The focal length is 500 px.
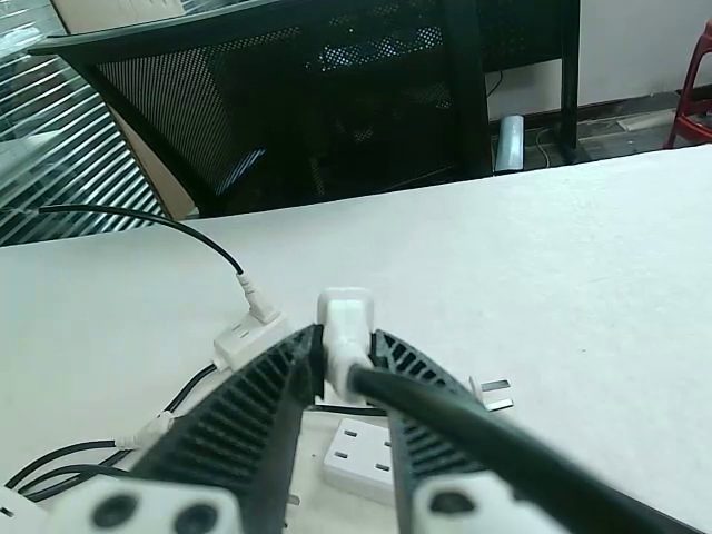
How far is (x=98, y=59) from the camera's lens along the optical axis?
51.7cm

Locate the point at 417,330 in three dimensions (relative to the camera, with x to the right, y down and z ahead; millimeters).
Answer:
(35, 42, 332)

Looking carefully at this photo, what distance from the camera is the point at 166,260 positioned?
47.2cm

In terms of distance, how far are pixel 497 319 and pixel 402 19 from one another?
1.103ft

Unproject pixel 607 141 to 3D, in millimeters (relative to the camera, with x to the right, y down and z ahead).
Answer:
(916, -473, 1901)

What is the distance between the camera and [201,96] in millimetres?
593

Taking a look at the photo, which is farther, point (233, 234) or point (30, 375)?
point (233, 234)

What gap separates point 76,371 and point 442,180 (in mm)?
451

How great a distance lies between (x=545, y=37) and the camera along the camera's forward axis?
149.5 centimetres

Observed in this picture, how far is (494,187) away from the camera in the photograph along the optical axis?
1.496 feet

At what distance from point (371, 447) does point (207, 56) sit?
18.30 inches

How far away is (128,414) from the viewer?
1.060 feet

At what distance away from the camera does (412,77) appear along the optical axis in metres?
0.56

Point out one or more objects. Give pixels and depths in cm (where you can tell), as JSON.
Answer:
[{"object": "black mesh chair", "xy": [335, 90]}, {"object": "small white connector", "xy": [246, 335], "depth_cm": 34.6}, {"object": "white outlet block", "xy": [362, 445], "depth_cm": 25.1}, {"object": "white two-prong plug", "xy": [343, 310]}]

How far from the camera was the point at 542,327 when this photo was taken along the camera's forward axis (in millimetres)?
313

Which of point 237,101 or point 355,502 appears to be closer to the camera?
point 355,502

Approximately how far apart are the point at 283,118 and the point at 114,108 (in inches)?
8.11
